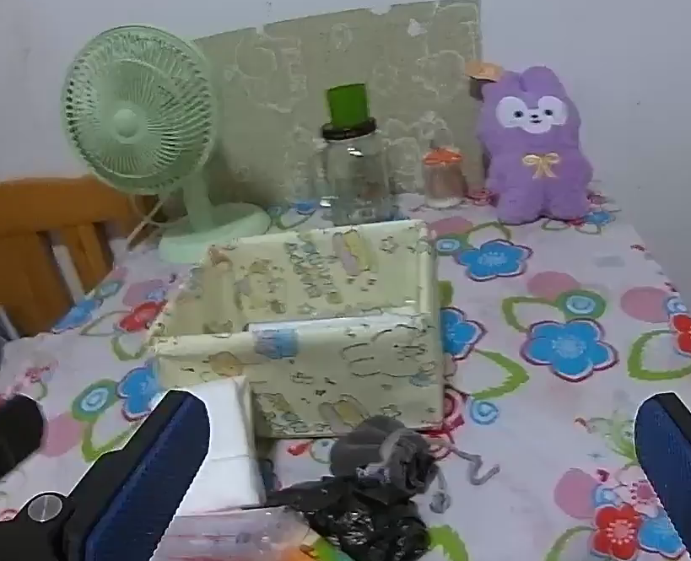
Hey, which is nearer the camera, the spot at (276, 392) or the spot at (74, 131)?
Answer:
The spot at (276, 392).
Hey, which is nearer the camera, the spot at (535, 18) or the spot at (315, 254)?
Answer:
The spot at (315, 254).
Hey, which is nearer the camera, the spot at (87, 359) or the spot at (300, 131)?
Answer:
The spot at (87, 359).
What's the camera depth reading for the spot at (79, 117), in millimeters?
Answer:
566 mm.
